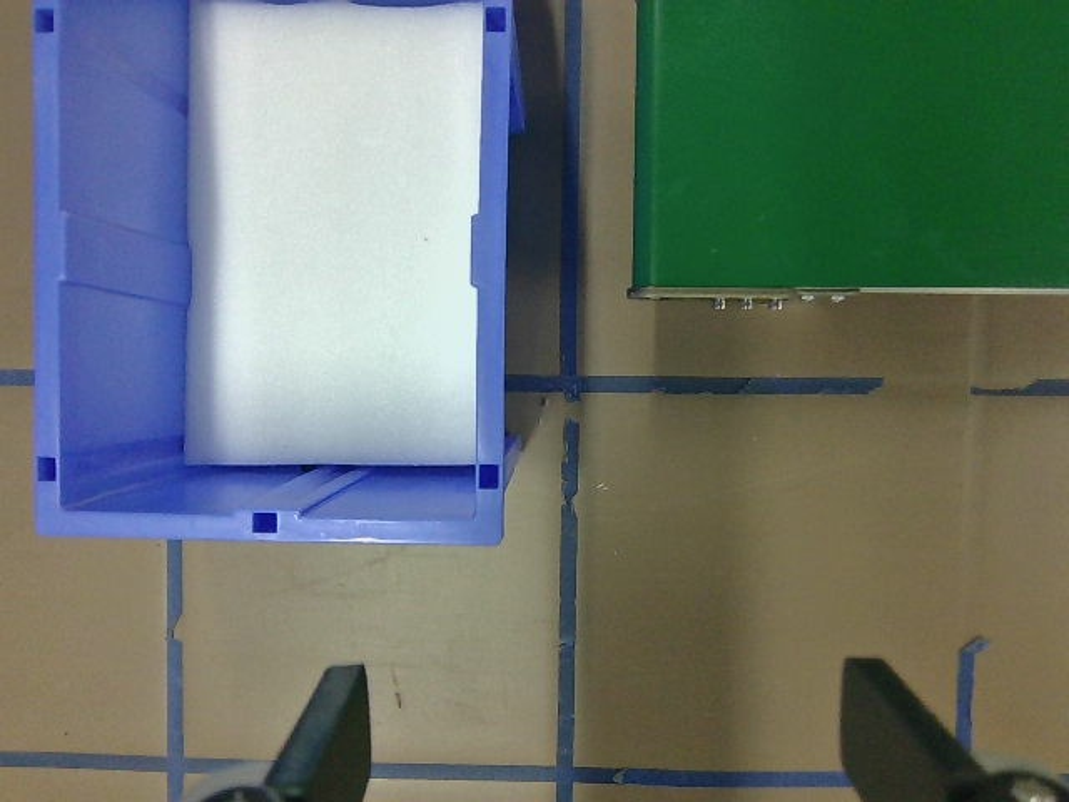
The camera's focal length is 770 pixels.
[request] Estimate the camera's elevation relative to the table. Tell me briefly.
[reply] It's 457 millimetres up.
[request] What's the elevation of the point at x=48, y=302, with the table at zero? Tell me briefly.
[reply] Its height is 135 millimetres.
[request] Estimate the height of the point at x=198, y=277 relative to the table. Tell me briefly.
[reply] Its height is 35 millimetres.
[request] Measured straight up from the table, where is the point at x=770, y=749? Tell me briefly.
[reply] It's 0 millimetres up.
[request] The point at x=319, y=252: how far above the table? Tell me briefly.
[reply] Its height is 33 millimetres.
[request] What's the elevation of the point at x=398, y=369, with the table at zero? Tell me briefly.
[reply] Its height is 34 millimetres.
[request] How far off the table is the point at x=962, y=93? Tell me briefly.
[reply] It's 67 millimetres up.
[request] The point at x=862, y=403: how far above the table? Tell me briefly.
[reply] Its height is 0 millimetres.
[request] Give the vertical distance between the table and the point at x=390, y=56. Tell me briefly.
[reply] It's 31 millimetres up.
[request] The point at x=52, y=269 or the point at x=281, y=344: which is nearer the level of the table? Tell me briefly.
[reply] The point at x=281, y=344 is lower.
